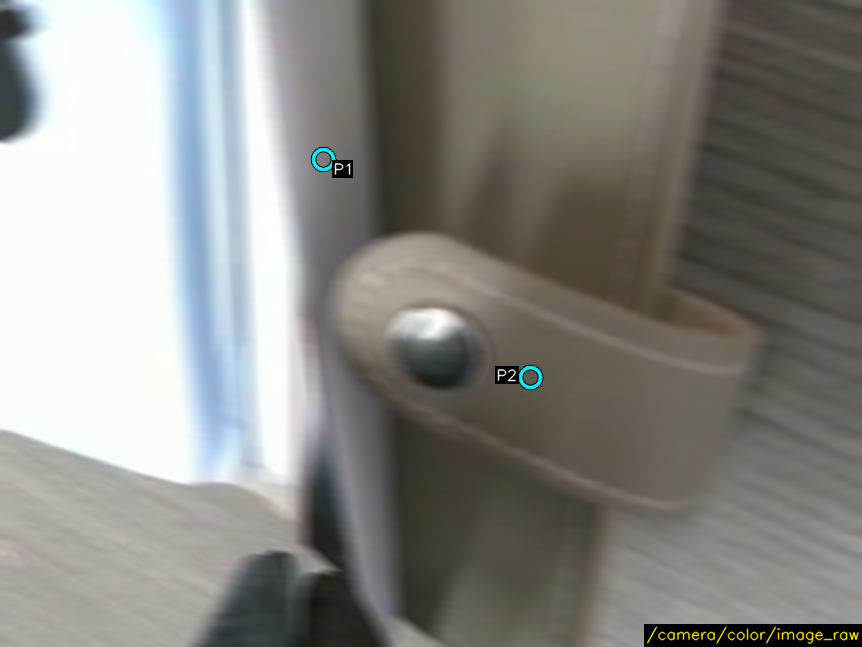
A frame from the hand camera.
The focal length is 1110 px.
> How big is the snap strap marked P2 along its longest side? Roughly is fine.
Approximately 0.04m.
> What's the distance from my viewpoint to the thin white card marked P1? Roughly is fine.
I'd say 0.13m.
